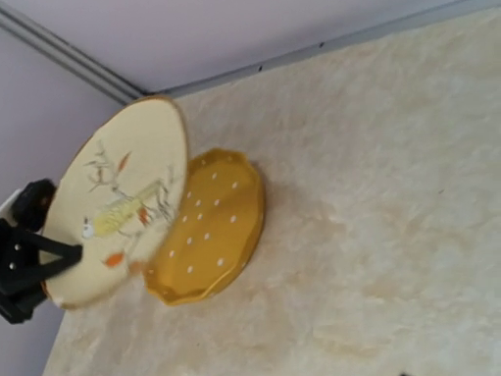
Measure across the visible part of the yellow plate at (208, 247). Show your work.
True span ≈ 18.0 cm
Opposite edges: (182, 302), (242, 154)
Apparent span = √((242 - 182)² + (302 - 154)²) = 160 px
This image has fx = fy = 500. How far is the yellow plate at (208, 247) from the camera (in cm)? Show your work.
Depth = focal length × true span / apparent span = 500 × 18.0 / 160 = 56.2 cm
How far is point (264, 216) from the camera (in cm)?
52.8
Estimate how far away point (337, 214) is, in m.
0.456
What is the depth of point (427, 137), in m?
0.417
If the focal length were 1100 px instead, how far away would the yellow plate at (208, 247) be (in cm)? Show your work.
Depth = focal length × true span / apparent span = 1100 × 18.0 / 160 = 123.8 cm
